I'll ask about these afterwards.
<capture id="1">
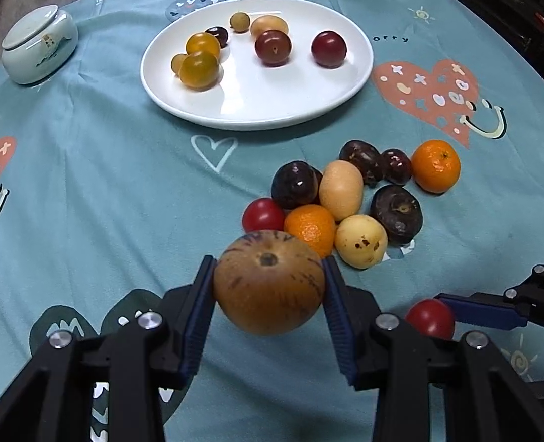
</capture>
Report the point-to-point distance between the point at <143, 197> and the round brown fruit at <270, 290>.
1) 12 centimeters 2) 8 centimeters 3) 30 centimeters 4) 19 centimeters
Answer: 4
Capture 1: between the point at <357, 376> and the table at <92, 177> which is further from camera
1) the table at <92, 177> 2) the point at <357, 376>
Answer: 1
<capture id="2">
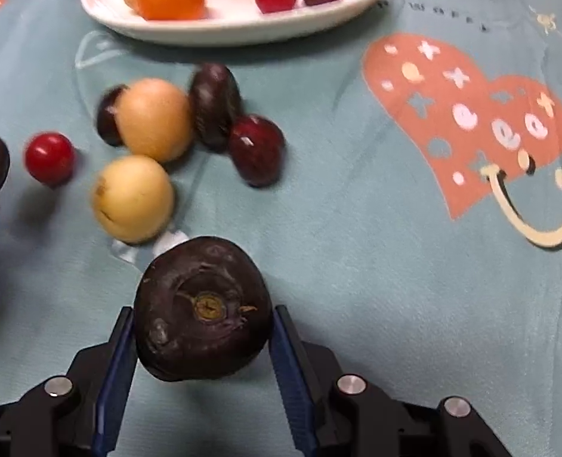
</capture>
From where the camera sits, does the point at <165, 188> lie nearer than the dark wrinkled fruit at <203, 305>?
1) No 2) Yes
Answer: 1
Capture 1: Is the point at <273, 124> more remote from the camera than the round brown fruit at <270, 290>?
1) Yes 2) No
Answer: 1
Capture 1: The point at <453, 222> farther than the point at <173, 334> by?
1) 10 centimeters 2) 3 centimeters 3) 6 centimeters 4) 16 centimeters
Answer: 4
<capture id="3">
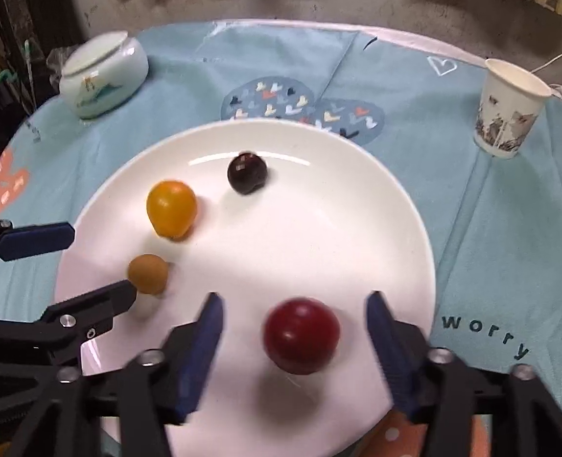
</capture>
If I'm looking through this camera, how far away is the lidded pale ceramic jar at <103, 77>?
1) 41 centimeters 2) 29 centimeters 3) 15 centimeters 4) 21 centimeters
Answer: 2
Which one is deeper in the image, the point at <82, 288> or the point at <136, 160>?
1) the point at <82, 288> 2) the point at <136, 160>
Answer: 2
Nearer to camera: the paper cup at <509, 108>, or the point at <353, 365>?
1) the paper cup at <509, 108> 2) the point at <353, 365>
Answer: 2
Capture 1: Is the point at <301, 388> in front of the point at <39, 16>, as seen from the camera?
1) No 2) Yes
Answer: 2
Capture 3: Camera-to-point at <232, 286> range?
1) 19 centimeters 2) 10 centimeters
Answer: 1
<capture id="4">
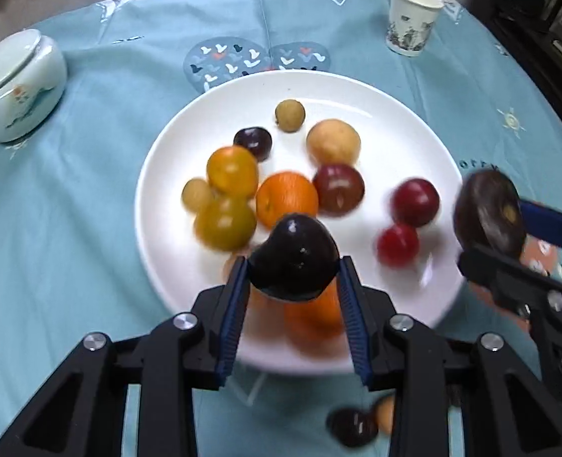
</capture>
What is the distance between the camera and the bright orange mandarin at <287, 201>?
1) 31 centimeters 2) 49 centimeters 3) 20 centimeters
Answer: 3
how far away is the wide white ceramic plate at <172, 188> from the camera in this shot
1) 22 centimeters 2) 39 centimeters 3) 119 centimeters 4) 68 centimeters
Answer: 1
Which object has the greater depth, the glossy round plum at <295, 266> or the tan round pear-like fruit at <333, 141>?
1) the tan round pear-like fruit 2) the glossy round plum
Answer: 1
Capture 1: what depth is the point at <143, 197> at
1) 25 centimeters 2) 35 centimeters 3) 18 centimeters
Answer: 1
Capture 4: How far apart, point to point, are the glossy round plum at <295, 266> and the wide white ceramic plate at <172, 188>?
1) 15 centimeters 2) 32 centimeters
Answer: 1
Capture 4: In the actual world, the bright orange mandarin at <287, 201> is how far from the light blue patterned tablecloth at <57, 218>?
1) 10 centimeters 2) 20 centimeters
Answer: 2
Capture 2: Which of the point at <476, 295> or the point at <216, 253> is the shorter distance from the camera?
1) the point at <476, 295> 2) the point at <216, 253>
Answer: 2
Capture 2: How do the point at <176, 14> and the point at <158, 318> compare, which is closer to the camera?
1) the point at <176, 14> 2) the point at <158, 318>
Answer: 2
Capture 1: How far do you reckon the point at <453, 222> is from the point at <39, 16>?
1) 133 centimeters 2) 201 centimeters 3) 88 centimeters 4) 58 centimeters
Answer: 4
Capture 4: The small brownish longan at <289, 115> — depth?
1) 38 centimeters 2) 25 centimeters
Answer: 2
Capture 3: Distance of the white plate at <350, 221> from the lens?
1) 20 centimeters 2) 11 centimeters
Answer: 1
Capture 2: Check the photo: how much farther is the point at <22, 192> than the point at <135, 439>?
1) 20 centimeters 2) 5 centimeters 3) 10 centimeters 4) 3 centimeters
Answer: 2
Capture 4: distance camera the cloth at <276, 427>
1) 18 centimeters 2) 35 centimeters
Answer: 1
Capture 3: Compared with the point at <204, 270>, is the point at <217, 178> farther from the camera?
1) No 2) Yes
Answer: 2
